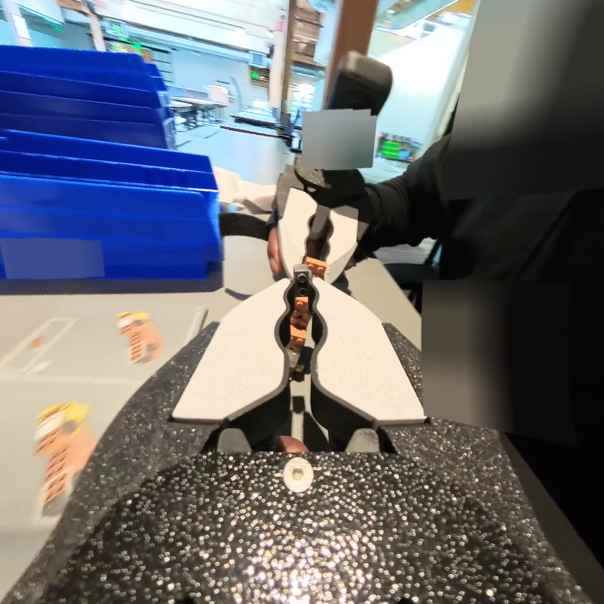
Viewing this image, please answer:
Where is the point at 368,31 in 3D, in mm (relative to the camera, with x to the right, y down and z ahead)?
(325, -1328, 1245)

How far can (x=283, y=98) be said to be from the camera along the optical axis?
453.4 cm

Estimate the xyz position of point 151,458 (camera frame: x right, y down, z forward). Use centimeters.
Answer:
(-3.3, 3.4, 5.5)

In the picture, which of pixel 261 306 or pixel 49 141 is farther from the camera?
pixel 49 141

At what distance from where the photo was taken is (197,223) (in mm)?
256

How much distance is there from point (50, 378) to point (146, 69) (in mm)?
563

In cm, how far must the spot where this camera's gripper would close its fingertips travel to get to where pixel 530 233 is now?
24.3

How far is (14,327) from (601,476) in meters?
0.454

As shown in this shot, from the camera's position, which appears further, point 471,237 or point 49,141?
point 49,141

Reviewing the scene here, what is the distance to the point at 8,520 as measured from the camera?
0.119 metres

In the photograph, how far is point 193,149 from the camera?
1149mm

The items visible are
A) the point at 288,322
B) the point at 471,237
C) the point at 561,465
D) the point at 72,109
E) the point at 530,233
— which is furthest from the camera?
the point at 72,109

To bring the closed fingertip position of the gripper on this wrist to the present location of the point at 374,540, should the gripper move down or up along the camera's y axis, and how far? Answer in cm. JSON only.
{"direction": "down", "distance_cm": 5.0}

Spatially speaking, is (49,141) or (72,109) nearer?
(49,141)

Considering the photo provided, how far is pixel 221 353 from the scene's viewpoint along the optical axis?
8.1cm

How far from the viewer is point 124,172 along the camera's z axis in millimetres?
376

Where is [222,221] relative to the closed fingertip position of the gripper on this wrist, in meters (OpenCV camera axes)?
(-0.092, -0.083, 0.152)

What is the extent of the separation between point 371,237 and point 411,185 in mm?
105

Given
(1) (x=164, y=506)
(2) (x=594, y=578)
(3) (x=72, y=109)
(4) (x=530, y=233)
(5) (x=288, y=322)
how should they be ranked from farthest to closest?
(3) (x=72, y=109), (4) (x=530, y=233), (2) (x=594, y=578), (5) (x=288, y=322), (1) (x=164, y=506)

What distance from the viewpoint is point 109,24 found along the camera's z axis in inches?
182.82

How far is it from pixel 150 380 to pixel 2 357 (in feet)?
0.697

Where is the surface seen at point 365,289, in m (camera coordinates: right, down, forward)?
(0.087, -0.016, 0.345)

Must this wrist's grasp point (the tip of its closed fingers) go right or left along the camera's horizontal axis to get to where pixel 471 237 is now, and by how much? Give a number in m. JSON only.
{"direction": "right", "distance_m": 0.204}

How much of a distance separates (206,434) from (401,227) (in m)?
0.430

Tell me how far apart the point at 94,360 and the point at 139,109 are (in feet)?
1.746

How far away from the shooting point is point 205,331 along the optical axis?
90mm

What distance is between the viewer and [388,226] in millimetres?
404
